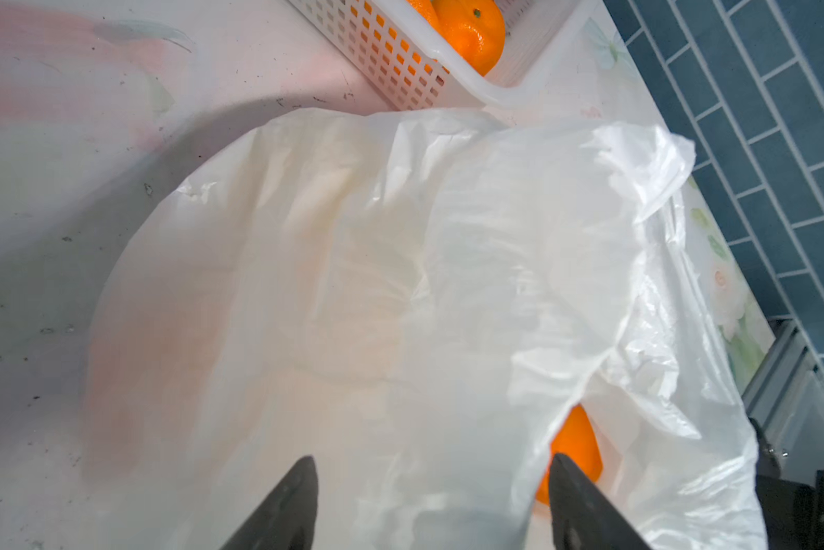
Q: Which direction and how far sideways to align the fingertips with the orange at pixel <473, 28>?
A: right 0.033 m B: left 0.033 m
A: A: right 0.033 m
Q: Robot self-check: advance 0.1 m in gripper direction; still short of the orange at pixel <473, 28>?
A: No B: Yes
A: B: Yes
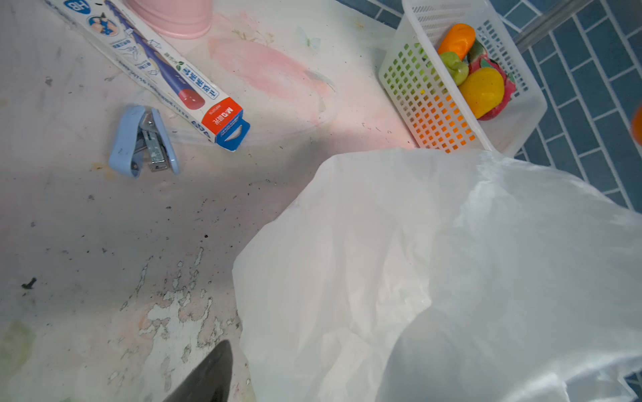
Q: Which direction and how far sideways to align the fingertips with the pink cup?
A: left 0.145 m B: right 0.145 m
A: A: left 0.145 m
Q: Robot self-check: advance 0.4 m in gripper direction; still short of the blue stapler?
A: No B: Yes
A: A: No
